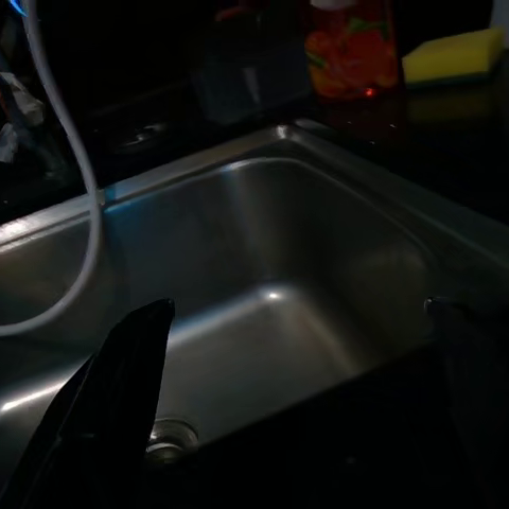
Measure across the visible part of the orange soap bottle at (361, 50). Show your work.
Actual span ≈ 8.2 cm
Edges: (305, 50), (395, 50)
Span in pixels = 395 − 305 = 90 px
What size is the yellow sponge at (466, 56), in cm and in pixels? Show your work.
Actual span ≈ 8.6 cm
Edges: (404, 69), (502, 49)
Span in pixels = √((502 − 404)² + (69 − 49)²) = 100 px
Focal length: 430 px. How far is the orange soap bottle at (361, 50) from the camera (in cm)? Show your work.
Distance = focal length × actual span / span in pixels = 430 × 8.2 / 90 = 39.2 cm
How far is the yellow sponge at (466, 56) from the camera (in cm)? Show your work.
Distance = focal length × actual span / span in pixels = 430 × 8.6 / 100 = 37.0 cm
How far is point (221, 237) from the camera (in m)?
0.48
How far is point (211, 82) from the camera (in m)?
0.47
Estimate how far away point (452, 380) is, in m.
0.09
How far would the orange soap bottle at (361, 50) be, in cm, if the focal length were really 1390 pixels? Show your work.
Distance = focal length × actual span / span in pixels = 1390 × 8.2 / 90 = 126.6 cm
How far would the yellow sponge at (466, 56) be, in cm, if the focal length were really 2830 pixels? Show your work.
Distance = focal length × actual span / span in pixels = 2830 × 8.6 / 100 = 243.4 cm
